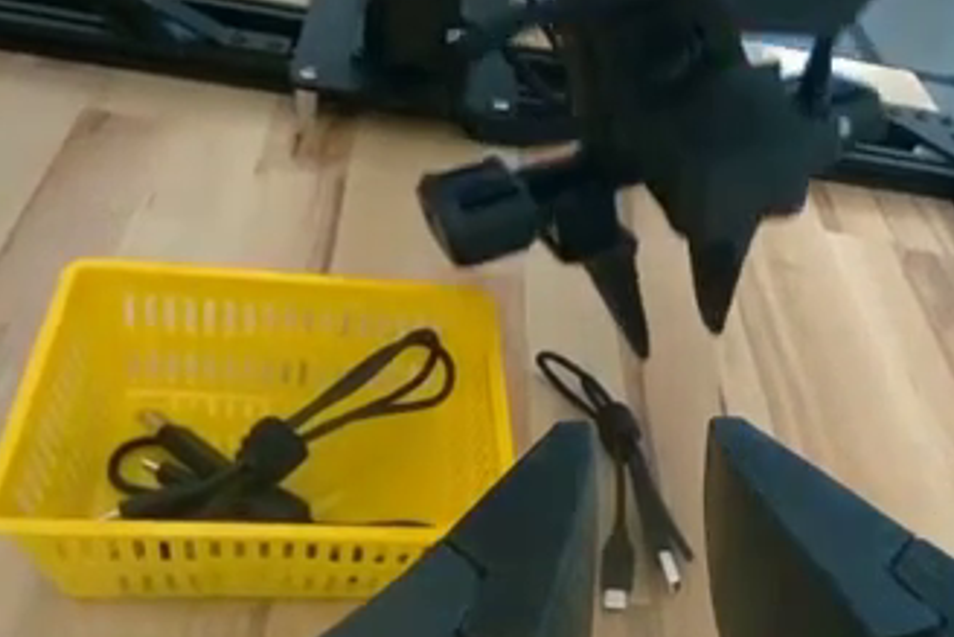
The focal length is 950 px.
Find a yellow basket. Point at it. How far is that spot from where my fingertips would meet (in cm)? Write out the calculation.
Where the fingertips would meet: at (660, 457), depth: about 10.9 cm
Yellow basket: at (210, 347), depth: about 35.8 cm
Ahead = object depth - fingertip depth = 35.8 - 10.9 = 24.9 cm
Right of the fingertips: about -14.6 cm
Down from the fingertips: about 0.1 cm
Distance = sqrt(ahead^2 + right^2 + down^2) = sqrt(24.9^2 + (-14.6)^2 + 0.1^2) = 28.9 cm
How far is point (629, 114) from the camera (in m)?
0.321
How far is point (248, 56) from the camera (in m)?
0.525
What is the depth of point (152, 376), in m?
0.358
